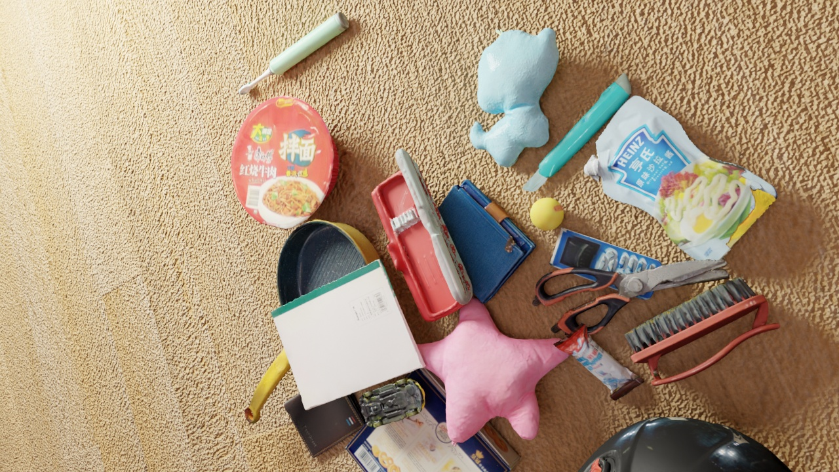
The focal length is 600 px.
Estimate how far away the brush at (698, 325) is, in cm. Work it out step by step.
Opposite edges: (634, 363), (765, 297)
True size across the view ≈ 15.7 cm
Size in the image = √((765 - 634)² + (363 - 297)²) = 147 px
Distance = focal length × true size / size in the image = 600 × 15.7 / 147 = 64.1 cm
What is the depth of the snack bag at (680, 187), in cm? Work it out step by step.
Opposite edges: (602, 132), (746, 231)
True size across the view ≈ 19.4 cm
Size in the image = √((746 - 602)² + (231 - 132)²) = 175 px
Distance = focal length × true size / size in the image = 600 × 19.4 / 175 = 66.5 cm
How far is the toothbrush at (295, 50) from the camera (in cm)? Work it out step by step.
Opposite edges: (239, 94), (346, 17)
True size across the view ≈ 20.3 cm
Size in the image = √((346 - 239)² + (94 - 17)²) = 132 px
Distance = focal length × true size / size in the image = 600 × 20.3 / 132 = 92.3 cm
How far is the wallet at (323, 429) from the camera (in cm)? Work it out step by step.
Opposite edges: (297, 430), (355, 397)
True size across the view ≈ 10.1 cm
Size in the image = √((355 - 297)² + (430 - 397)²) = 67 px
Distance = focal length × true size / size in the image = 600 × 10.1 / 67 = 90.4 cm
